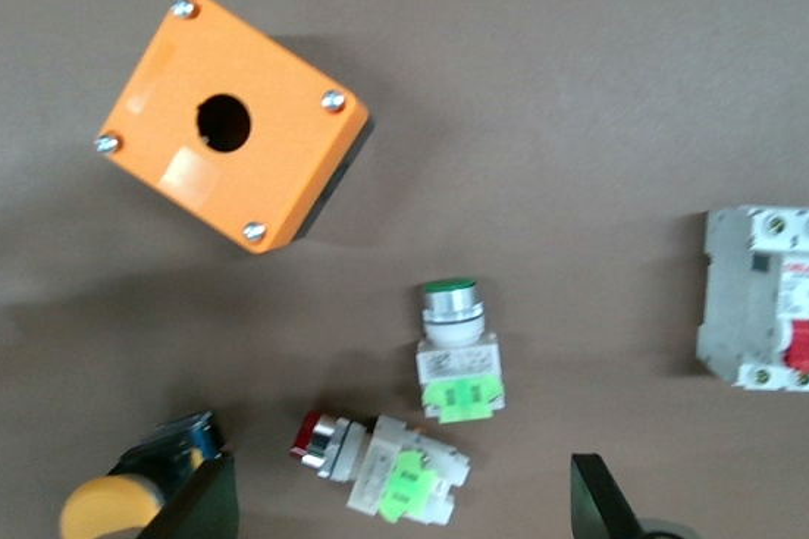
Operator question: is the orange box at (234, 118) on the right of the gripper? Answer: No
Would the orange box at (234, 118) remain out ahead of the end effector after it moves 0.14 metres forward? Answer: No
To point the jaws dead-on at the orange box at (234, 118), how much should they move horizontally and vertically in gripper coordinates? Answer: 0.070 metres to the left, 0.108 metres up
